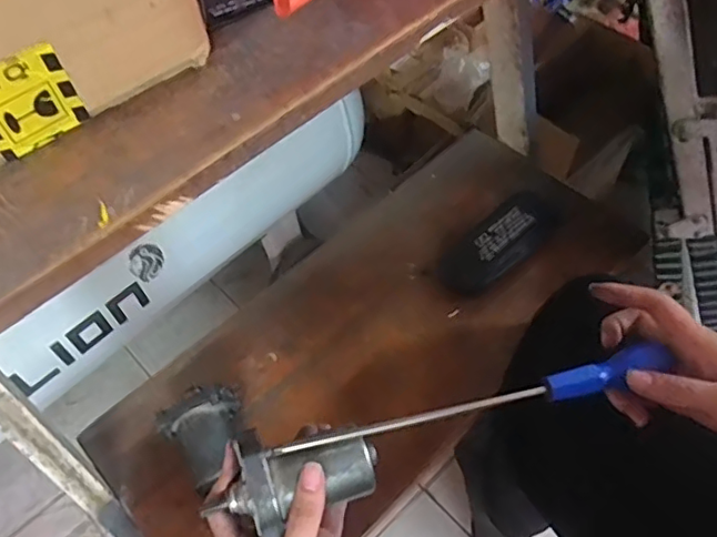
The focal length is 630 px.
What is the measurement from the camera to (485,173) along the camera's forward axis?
787mm

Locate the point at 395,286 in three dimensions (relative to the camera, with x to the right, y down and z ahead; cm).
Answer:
(4.3, 2.1, 71.6)

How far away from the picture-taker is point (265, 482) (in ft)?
1.331

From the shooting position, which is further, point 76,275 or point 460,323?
point 460,323

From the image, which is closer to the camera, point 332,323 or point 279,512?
point 279,512

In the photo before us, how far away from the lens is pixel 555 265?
0.697 m

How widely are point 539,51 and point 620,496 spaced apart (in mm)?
859

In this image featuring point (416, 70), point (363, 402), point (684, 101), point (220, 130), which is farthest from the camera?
point (416, 70)

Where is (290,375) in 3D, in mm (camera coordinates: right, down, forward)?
(-71, 111, 650)

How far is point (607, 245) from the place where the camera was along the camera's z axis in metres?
0.722

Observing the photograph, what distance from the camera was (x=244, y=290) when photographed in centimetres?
117.9

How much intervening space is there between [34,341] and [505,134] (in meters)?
0.638

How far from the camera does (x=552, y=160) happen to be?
0.961m

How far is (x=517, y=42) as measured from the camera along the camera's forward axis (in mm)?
717

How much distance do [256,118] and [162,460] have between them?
1.337ft

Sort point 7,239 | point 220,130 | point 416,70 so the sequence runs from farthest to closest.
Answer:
point 416,70 > point 220,130 > point 7,239

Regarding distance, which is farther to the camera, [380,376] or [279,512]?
[380,376]

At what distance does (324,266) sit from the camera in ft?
2.411

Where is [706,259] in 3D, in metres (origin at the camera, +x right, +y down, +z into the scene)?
(0.363, -0.010, 0.654)

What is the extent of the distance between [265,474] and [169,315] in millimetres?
798

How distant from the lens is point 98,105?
32.9cm

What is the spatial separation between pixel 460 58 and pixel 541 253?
69.3 centimetres

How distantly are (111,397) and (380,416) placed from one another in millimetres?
628
